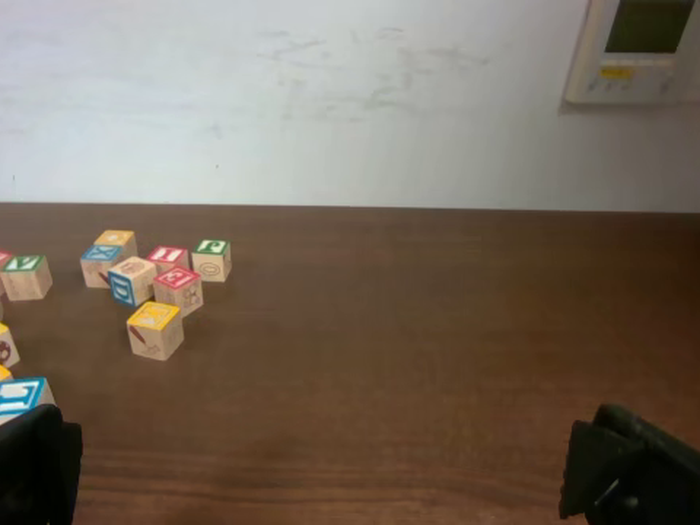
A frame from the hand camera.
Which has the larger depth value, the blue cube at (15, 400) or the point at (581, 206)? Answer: point at (581, 206)
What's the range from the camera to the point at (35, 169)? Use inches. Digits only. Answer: 22
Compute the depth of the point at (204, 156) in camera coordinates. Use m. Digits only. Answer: 0.58
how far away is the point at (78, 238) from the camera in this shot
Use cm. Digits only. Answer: 50
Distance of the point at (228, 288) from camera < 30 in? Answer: Yes
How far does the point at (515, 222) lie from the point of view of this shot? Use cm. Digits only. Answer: 62
